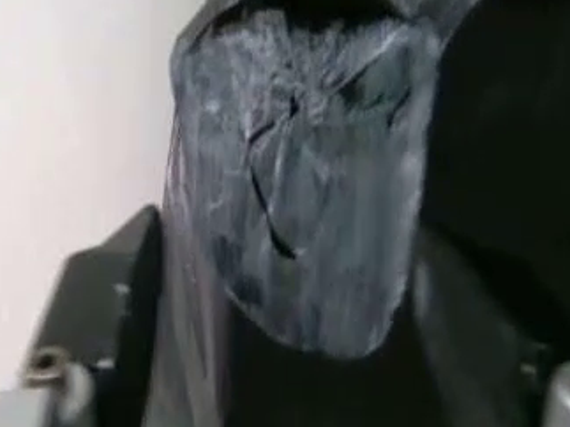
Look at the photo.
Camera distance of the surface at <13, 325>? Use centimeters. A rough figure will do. 27 centimeters, roughly.
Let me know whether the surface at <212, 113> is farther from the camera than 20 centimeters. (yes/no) No
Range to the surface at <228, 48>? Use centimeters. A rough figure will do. The depth is 14 centimeters.
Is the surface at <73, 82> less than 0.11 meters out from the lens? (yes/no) No
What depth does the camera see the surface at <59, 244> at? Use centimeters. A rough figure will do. The depth is 25 centimeters.
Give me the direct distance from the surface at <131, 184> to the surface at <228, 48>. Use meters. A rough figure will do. 0.10 meters
